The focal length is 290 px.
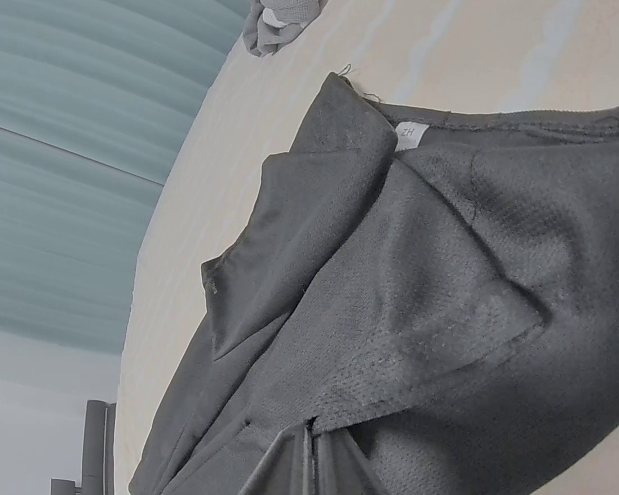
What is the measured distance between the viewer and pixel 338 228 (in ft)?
0.467

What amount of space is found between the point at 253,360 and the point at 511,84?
204 millimetres

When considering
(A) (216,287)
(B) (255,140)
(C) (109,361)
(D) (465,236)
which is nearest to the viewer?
(D) (465,236)

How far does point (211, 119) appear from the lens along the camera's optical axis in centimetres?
69.9

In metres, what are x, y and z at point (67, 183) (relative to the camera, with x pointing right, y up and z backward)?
(-1.354, 0.389, -1.346)

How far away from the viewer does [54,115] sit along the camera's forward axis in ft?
3.739

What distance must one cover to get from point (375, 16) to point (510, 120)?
0.186 m

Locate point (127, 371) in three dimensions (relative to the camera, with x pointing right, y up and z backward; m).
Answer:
(-0.513, -0.340, -0.692)

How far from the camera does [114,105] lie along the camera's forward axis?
1.251 m

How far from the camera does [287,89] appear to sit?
30.5cm

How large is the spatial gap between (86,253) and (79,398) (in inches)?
44.83

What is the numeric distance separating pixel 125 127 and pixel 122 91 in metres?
0.189

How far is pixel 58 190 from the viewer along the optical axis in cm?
133.9

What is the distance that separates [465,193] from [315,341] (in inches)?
3.45

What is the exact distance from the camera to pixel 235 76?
643 millimetres

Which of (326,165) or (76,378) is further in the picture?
(76,378)

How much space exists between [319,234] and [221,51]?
1.579m

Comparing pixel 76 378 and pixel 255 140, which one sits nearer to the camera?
pixel 255 140

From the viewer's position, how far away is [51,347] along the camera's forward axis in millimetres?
1793

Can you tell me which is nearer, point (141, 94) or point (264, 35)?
point (264, 35)

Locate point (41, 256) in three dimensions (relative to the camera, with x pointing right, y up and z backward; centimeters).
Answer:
(-172.1, -1.6, -146.9)

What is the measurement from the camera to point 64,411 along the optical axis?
1.642 m

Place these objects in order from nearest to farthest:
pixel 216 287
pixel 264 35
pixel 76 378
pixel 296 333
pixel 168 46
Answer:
1. pixel 296 333
2. pixel 216 287
3. pixel 264 35
4. pixel 168 46
5. pixel 76 378
